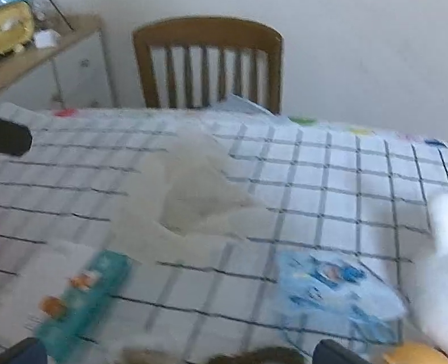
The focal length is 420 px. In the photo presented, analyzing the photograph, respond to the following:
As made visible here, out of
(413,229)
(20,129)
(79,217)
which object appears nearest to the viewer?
(20,129)

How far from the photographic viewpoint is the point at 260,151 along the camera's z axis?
0.518m

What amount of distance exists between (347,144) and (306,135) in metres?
0.056

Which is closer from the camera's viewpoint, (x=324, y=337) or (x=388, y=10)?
(x=324, y=337)

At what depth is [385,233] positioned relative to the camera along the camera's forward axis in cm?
38.4

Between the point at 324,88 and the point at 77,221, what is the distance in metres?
0.984

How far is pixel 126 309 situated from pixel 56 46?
937 millimetres

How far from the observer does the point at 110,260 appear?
338 millimetres

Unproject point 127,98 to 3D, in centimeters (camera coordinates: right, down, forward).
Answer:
(-31.7, -28.4, 137.0)

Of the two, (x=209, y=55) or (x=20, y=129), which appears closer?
(x=20, y=129)

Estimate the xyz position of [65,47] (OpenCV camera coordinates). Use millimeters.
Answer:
(-413, -374, 1044)

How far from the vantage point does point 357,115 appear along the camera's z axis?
4.106ft

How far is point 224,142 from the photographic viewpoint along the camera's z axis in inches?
21.30

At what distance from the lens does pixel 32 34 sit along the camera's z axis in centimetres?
108.9

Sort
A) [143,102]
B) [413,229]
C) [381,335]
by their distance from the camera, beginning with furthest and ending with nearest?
[143,102] > [413,229] > [381,335]

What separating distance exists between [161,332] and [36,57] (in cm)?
89.5

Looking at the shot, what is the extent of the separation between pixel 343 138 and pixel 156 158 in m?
0.242

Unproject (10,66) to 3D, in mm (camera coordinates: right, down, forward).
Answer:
(-514, -303, 925)

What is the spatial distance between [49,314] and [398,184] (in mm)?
382

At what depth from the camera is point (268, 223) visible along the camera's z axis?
403 mm

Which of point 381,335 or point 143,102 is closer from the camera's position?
point 381,335

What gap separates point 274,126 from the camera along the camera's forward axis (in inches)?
22.66

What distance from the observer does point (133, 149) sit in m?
0.542
